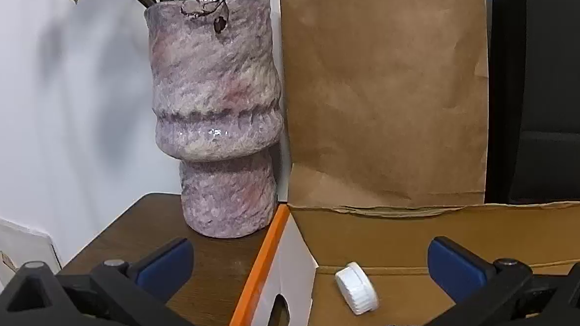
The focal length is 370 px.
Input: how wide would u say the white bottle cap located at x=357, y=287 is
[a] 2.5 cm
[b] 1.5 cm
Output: [a]
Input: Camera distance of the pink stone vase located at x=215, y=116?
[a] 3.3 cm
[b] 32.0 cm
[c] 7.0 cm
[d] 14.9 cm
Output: [b]
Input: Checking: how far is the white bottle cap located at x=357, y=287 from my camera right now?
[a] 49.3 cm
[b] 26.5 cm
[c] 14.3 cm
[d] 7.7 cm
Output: [b]
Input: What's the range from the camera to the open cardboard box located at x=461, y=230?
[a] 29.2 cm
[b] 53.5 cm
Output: [a]
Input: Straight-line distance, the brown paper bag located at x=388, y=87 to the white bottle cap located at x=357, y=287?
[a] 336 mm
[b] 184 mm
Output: [b]
